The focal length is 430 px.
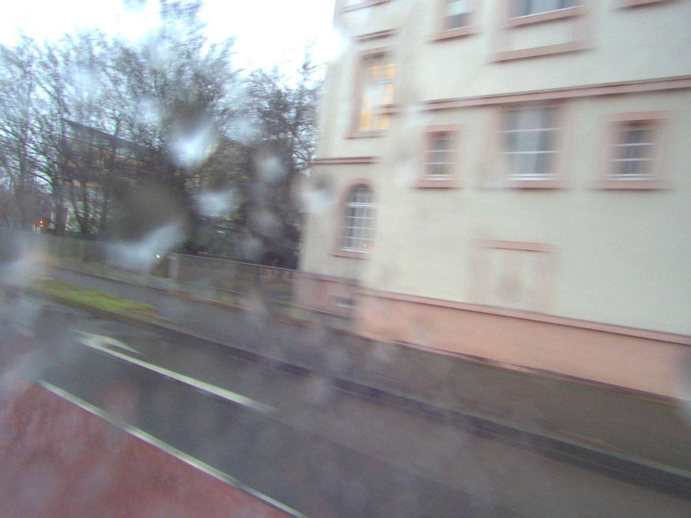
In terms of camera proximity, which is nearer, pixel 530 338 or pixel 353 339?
pixel 530 338

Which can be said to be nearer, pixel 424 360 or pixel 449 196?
pixel 424 360

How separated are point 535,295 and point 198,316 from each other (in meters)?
6.95

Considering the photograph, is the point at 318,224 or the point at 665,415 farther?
the point at 318,224

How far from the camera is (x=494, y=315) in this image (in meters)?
7.86

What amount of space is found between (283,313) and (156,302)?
3484 millimetres

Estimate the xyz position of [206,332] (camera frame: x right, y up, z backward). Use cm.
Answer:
(-266, -134, -798)

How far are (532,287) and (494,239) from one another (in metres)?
1.05

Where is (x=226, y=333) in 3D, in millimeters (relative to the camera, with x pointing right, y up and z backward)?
(-2288, -1373, -7991)

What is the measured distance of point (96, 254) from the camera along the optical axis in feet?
51.9

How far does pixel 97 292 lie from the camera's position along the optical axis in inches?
443

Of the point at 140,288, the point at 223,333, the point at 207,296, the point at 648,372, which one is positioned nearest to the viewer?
the point at 648,372

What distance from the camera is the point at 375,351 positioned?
27.3ft

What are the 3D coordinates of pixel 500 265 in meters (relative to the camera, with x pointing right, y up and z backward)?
(2.81, -0.12, -7.93)

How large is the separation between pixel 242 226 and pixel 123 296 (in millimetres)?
7310

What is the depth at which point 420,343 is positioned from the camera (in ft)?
27.8

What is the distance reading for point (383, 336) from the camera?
8.89 meters

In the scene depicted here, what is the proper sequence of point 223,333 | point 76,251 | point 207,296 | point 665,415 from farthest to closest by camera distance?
point 76,251 → point 207,296 → point 223,333 → point 665,415

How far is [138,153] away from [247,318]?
7786 millimetres

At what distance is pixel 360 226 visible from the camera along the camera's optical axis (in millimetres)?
13862

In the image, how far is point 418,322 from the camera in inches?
337

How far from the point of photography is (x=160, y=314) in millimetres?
9229

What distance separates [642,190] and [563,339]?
2.57 metres
